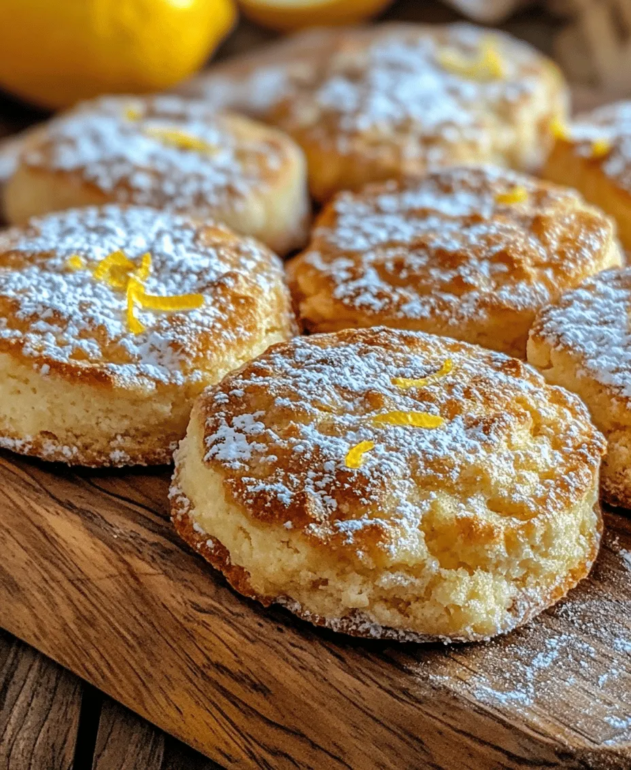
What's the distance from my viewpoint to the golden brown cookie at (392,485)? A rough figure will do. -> 222 mm
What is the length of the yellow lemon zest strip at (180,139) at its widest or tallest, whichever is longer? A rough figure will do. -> 17 mm
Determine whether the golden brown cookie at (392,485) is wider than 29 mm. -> Yes
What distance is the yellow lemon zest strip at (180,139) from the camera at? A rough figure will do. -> 326 mm
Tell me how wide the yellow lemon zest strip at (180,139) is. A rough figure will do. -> 4 mm
